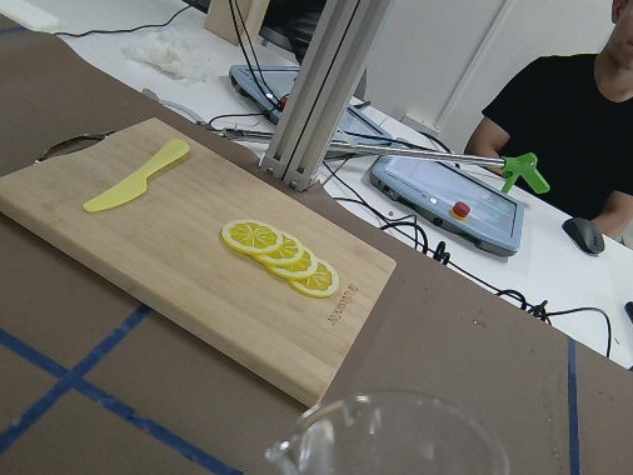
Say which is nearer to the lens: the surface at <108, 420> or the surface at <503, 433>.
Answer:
the surface at <108, 420>
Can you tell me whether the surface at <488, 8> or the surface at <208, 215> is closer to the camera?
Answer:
the surface at <208, 215>
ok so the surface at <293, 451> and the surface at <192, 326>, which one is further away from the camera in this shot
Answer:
the surface at <192, 326>
